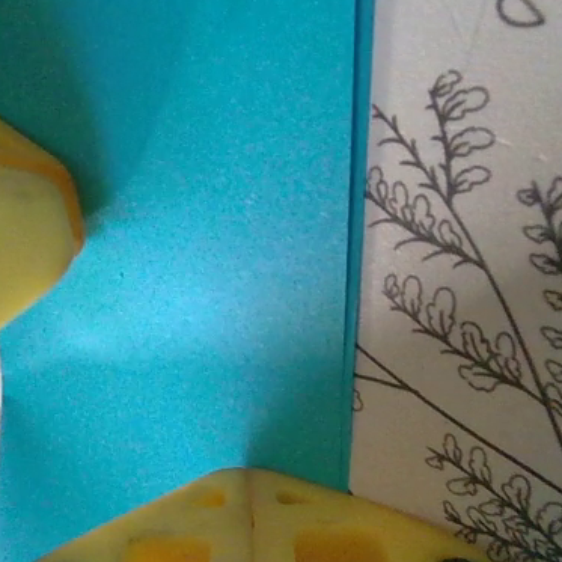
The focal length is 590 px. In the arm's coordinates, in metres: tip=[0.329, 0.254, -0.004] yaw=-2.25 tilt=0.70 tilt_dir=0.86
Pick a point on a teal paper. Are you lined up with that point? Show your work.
Teal paper: pixel (174, 50)
Going straight down, the gripper lands at: (257, 496)
Offset right in the picture ≈ -0.009 m
Offset up in the picture ≈ 0.066 m
Picture right, in the arm's axes = (cos(yaw), sin(yaw)) = (cos(-2.25), sin(-2.25)) = (-0.628, -0.778)
Picture up, in the arm's axes = (-sin(yaw), cos(yaw)) = (0.778, -0.628)
Move = offset right × picture right + offset up × picture up = -0.009 × (-0.628, -0.778) + 0.066 × (0.778, -0.628) = (0.057, -0.034) m
Target = tip + move = (0.329, 0.254) + (0.057, -0.034) = (0.386, 0.220) m
Distance to move = √(0.057² + (-0.034)²) = 0.066 m
Lined up (within 0.02 m)? 0.066 ≥ 0.02, so no
